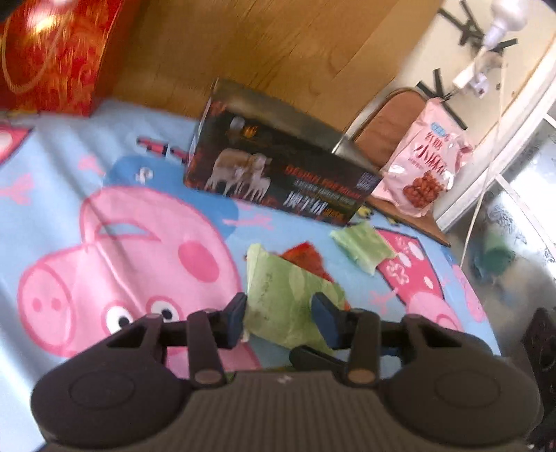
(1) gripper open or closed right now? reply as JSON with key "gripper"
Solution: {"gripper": "open"}
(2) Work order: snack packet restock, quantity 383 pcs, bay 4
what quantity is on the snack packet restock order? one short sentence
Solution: The order is for 383 pcs.
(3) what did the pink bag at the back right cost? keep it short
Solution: Can't tell from the photo
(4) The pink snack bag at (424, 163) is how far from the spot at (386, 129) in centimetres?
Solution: 10.2 centimeters
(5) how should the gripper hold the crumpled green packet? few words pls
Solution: Gently, with a light squeeze
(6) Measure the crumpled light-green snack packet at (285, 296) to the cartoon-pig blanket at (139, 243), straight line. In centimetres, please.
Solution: 10.4 centimeters
